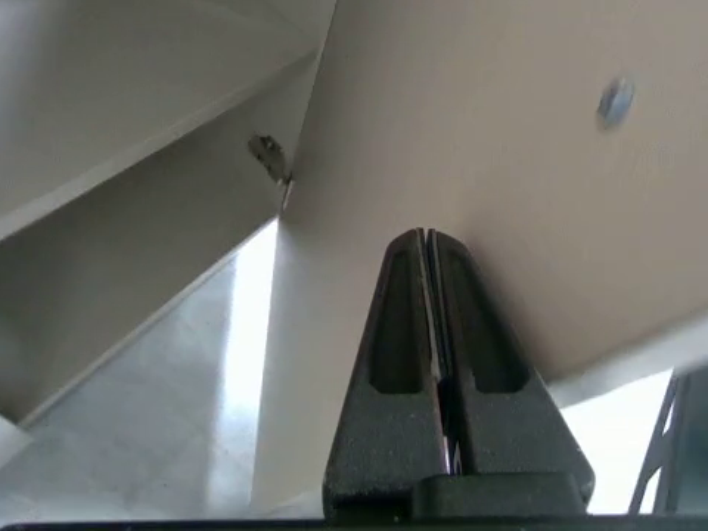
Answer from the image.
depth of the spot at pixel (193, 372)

It's about 68.7 centimeters away.

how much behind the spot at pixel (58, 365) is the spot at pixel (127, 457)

The spot at pixel (127, 457) is 8.5 centimeters farther back.

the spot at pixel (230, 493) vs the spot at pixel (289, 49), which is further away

I'd go with the spot at pixel (230, 493).

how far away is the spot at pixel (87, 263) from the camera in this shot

It's 58.4 centimeters away.

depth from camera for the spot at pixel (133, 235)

Maybe 61.7 centimeters.

